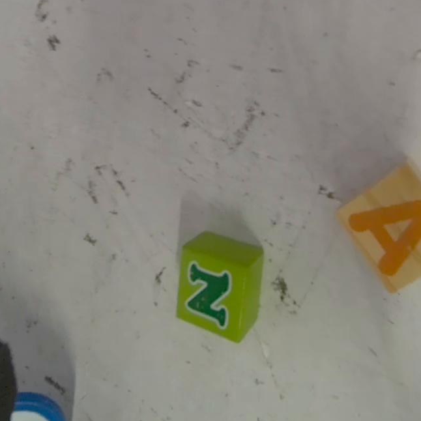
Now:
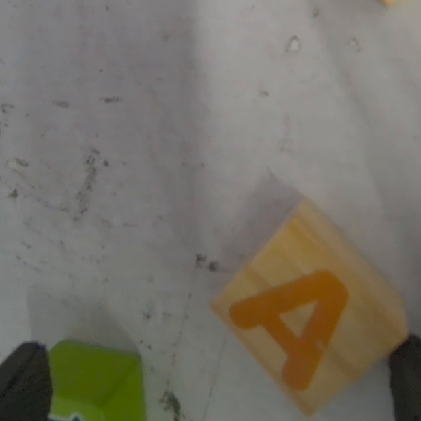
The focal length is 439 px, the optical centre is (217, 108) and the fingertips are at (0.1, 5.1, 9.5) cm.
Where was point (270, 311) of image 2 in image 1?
[378, 222]
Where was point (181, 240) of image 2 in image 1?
[310, 174]
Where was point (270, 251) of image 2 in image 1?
[384, 184]
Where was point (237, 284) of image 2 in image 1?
[358, 202]
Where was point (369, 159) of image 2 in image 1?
out of view
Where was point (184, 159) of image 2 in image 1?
[323, 119]
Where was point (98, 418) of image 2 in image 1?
[242, 275]
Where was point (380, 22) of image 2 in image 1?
out of view
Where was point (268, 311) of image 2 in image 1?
[376, 222]
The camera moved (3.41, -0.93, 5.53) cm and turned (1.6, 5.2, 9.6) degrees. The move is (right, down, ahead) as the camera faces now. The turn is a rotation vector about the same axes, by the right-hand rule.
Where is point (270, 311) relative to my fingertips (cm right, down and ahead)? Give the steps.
Match in image 1: (378, 222)
Lens distortion: small
Without the rotation = (378, 222) rotated by (-1.6, -5.2, -9.6) degrees = (352, 207)
Disparity in y = 207 - 311 = -104 px
Pixels from centre = 207 - 108 = 99 px
Depth = (focal length · move down - pixels from centre · move ahead) / disparity = (439 · (-0.93) - 99 · 5.53) / (-104) = (-408.27 - 547.47) / (-104) = -955.74 / (-104) = 9.2 cm
Right of the camera ≈ 1.1 cm
Down from the camera ≈ 4.0 cm
From the fingertips = (right, down, depth) - fingertips = (1.1, 4.0, 9.2) - (0.1, 5.1, 9.5) = (1.0, -1.1, -0.3) cm
Between the fingers? maybe
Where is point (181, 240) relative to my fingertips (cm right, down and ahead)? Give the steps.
Match in image 1: (310, 174)
Lens distortion: small
Without the rotation = (310, 174) rotated by (-1.6, -5.2, -9.6) degrees = (280, 172)
Disparity in x = 280 - 181 = 99 px
Pixels from centre = 280 - 217 = 63 px
Depth = (focal length · move right - pixels from centre · move ahead) / disparity = (439 · 3.41 - 63 · 5.53) / 99 = (1496.99 - 348.39) / 99 = 1148.6 / 99 = 11.6 cm
Right of the camera ≈ -1.0 cm
Down from the camera ≈ 3.3 cm
From the fingertips = (right, down, depth) - fingertips = (-1.0, 3.3, 11.6) - (0.1, 5.1, 9.5) = (-1.1, -1.8, 2.1) cm
Between the fingers? no
